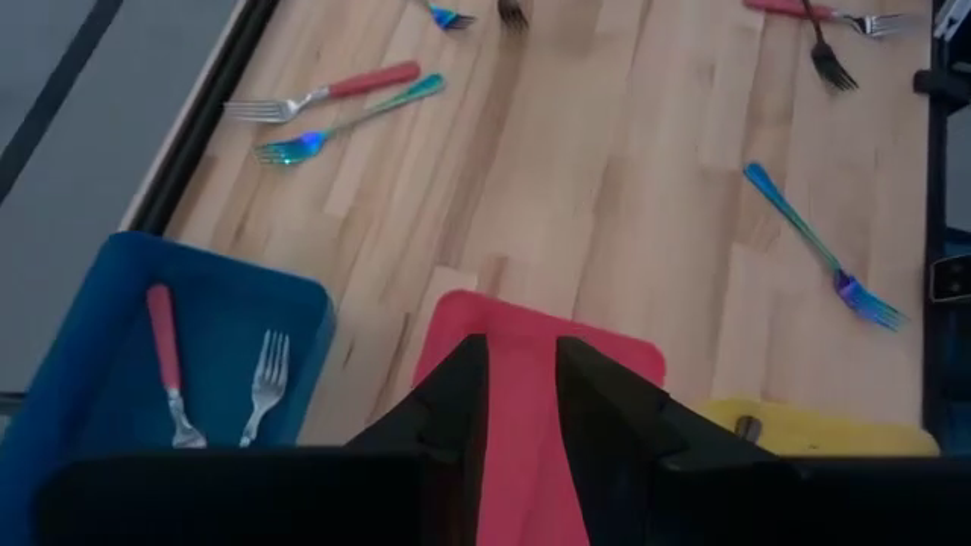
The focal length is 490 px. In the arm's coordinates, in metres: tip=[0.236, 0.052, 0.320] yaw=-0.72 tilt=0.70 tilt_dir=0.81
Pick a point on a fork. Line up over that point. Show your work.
Fork: at (267, 378)
Spot straight below the gripper: (486, 432)
Offset right in the picture ≈ -0.187 m
Offset up in the picture ≈ 0.042 m
Picture right, in the arm's axes = (cos(yaw), sin(yaw)) = (cos(-0.72), sin(-0.72)) = (0.752, -0.659)
Picture up, in the arm's axes = (-sin(yaw), cos(yaw)) = (0.659, 0.752)
Move = offset right * picture right + offset up * picture up = -0.187 * (0.752, -0.659) + 0.042 * (0.659, 0.752) = (-0.113, 0.155) m
Target = tip + move = (0.236, 0.052) + (-0.113, 0.155) = (0.123, 0.207) m
Distance to move = sqrt((-0.113)^2 + 0.155^2) = 0.192 m
Lined up to begin with (within 0.02 m)? 0.192 >= 0.02, so no
